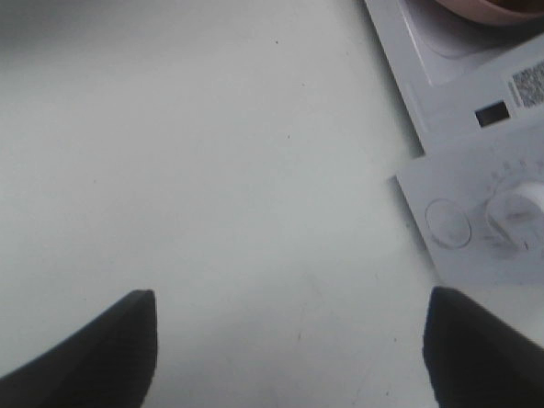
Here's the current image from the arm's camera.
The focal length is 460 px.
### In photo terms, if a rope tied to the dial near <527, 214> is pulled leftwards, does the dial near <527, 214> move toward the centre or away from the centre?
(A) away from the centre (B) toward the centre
B

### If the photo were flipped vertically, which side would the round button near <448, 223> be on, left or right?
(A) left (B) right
B

